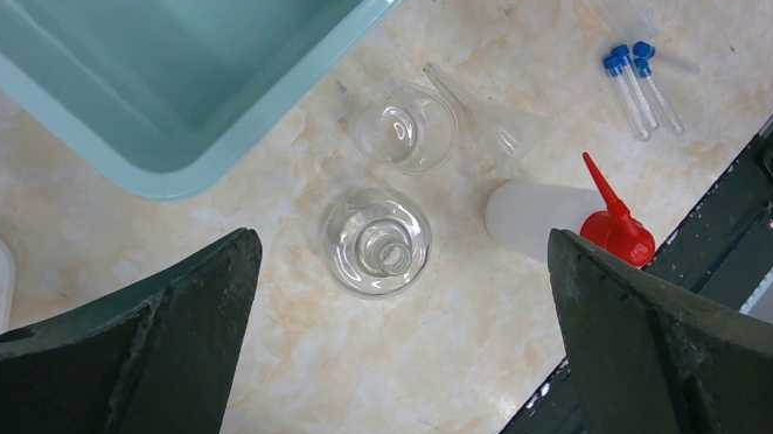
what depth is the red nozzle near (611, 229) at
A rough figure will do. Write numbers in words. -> Thirty centimetres
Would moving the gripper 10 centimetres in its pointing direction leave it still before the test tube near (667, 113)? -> Yes
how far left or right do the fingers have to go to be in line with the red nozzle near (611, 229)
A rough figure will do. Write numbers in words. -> Right twelve centimetres
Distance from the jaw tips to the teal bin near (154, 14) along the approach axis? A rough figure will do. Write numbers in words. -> Twenty-two centimetres
